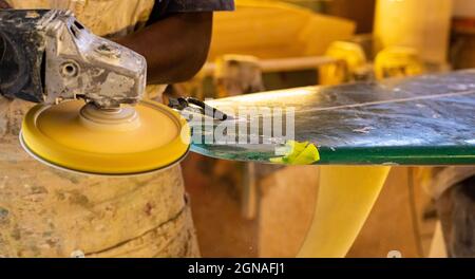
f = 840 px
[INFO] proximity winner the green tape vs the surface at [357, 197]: the green tape
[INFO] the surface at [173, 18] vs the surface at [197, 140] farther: the surface at [173, 18]
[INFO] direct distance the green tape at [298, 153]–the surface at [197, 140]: 0.129 meters
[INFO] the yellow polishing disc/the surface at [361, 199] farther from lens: the surface at [361, 199]
